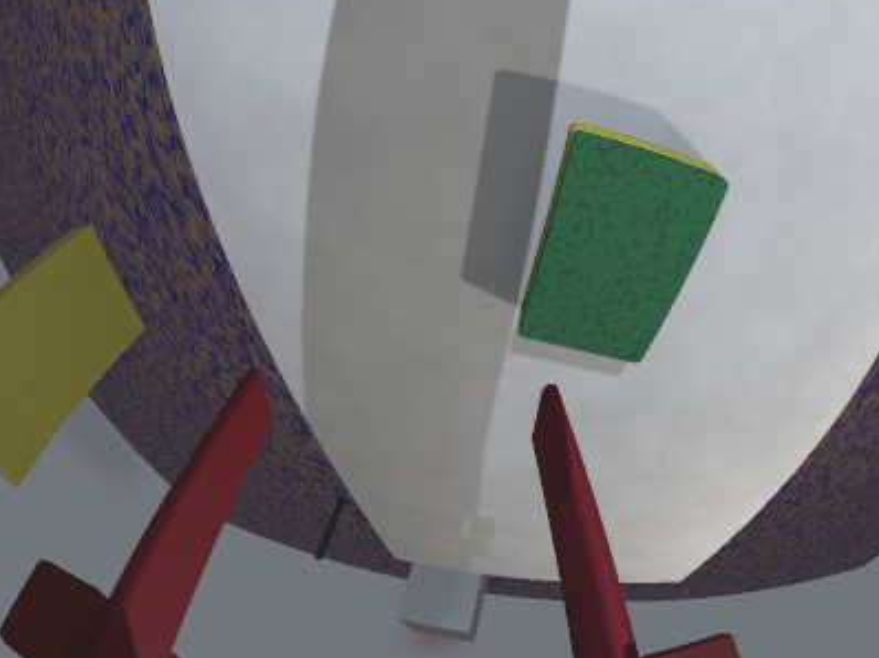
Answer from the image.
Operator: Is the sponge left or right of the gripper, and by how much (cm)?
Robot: Around 8.9 cm to the right.
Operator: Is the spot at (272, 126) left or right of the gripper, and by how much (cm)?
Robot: Around 8.7 cm to the left.
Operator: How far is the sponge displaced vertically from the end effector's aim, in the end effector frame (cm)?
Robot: 1.9 cm up relative to the gripper axis.
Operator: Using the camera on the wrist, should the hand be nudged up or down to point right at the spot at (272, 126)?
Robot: Up, toward the spot at (272, 126).
